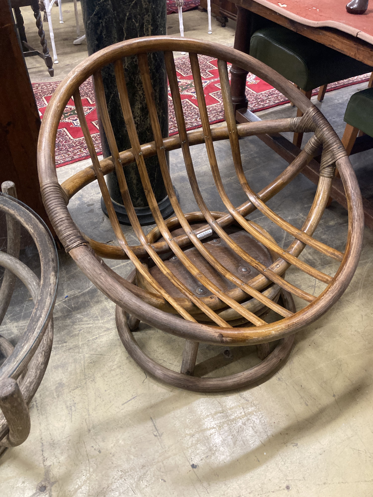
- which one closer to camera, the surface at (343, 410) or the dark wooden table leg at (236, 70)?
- It's the surface at (343, 410).
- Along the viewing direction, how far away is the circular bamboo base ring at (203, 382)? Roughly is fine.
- 6 ft, roughly.
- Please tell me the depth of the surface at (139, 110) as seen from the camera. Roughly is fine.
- 7 ft.
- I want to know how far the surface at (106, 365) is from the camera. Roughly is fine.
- I'd say 6 ft.
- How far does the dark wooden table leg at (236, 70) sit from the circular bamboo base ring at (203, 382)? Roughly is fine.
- The distance is about 5 ft.
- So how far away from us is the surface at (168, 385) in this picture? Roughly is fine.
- Its depth is about 6 ft.
